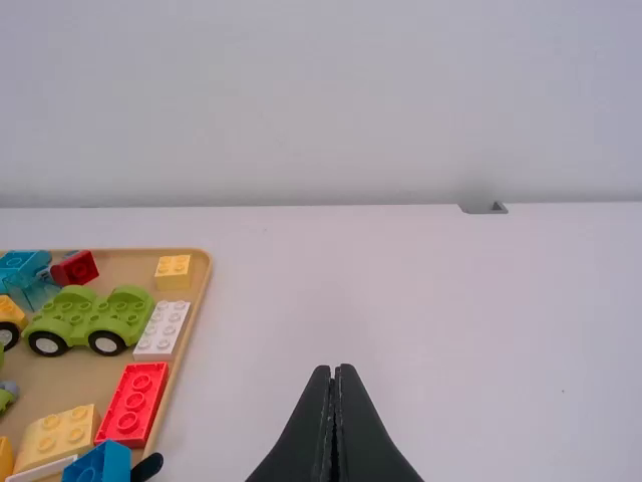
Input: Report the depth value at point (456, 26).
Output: 19.0 in
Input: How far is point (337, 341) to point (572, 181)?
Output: 18.9 in
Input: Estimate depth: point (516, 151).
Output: 22.5 in
